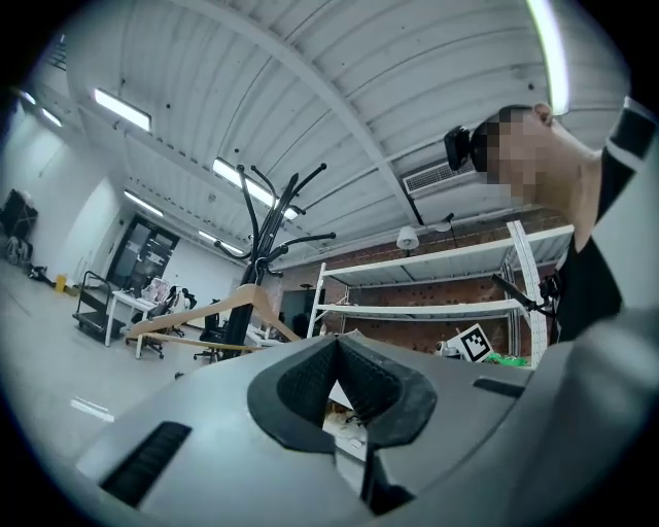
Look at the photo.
how much farther is pixel (283,267) compared to the rack @ (258,248)
Give it in meters.
=> 3.78
how much farther is pixel (304,328) compared to pixel (414,190)
Give it in meters.
=> 0.70
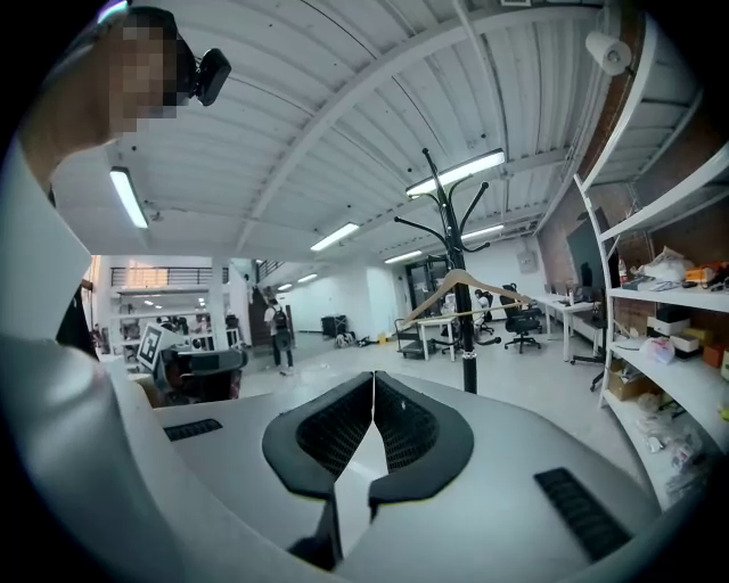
how much farther is pixel (419,235) compared to the rack @ (465,341)
Give it in meters.
=> 3.88
how much farther is pixel (286,281) compared to pixel (514,356)
Give it in meters.
=> 2.89
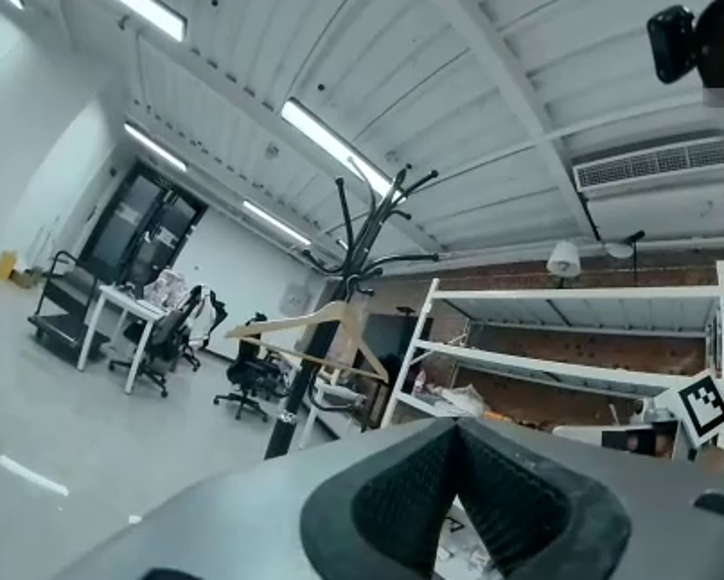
how much farther is pixel (264,298) compared to pixel (459,324)
Give it in meters.
=> 2.85
how much farther is pixel (212,266) compared to pixel (370,61)
Give it in meters.
=> 3.39
